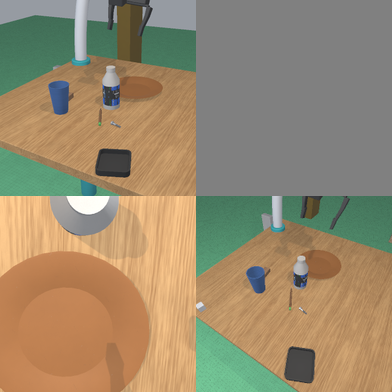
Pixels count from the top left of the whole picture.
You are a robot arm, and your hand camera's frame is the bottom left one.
point (93, 264) depth (from camera) (centimeters):
32.4
point (151, 277) rearward offset from the bottle seen at (84, 203) (centimeters):
16.4
distance from the plate seen at (63, 331) to point (151, 277) (centimeters):
13.3
point (39, 240) observed depth (centimeters):
32.7
range to the plate seen at (63, 331) (centimeters):
34.9
sensor-to-point (6, 363) distance (centimeters):
34.2
depth of point (177, 229) (centimeters):
34.0
point (61, 233) distance to camera (centimeters):
32.8
